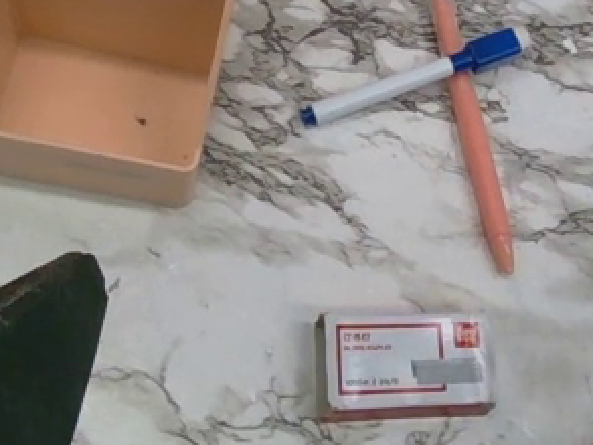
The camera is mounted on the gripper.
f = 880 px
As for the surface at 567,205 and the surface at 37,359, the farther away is the surface at 567,205.
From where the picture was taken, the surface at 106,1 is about 33.4 cm away.
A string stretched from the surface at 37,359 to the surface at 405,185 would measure 26.8 cm.
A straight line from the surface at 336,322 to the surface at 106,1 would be 14.9 cm long.
